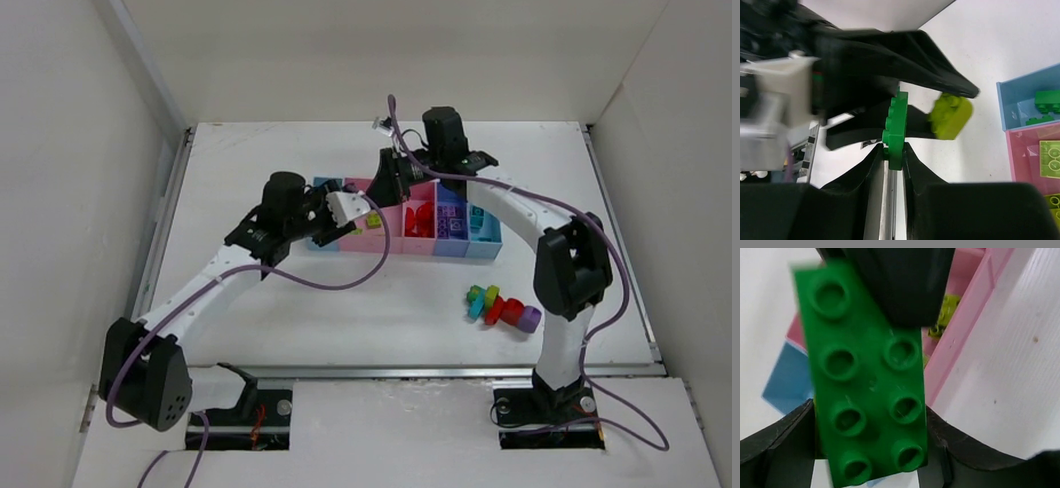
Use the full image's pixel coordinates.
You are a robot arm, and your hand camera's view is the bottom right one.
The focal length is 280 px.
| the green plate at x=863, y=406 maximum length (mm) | 63 |
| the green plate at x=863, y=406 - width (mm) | 31 |
